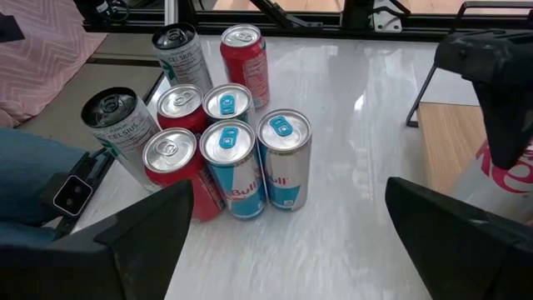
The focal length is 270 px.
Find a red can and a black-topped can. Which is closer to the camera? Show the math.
Red can: at (243, 45), depth ≈ 35.4 cm
Black-topped can: at (175, 40), depth ≈ 32.0 cm
Comparison: 32.0 < 35.4
Closer to the camera: black-topped can
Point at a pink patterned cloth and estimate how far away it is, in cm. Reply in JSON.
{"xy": [43, 58], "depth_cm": 176.3}
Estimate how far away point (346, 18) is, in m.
0.535
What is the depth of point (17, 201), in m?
0.557
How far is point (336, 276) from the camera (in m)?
0.297
